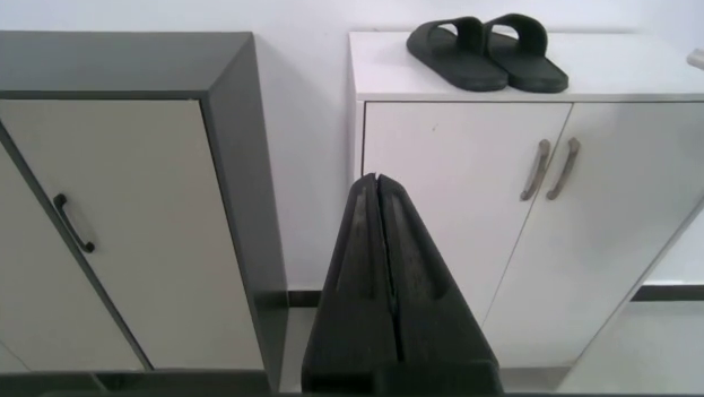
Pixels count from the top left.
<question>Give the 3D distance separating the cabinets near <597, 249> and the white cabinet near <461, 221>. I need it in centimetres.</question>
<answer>20.7 cm</answer>
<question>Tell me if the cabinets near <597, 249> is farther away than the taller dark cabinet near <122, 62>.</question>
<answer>yes</answer>
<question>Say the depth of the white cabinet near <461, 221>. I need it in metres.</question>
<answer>0.464 m</answer>
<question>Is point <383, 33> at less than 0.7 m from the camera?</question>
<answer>yes</answer>
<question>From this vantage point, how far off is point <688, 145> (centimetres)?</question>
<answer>40.7 cm</answer>
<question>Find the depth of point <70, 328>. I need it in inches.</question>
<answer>22.6 in</answer>
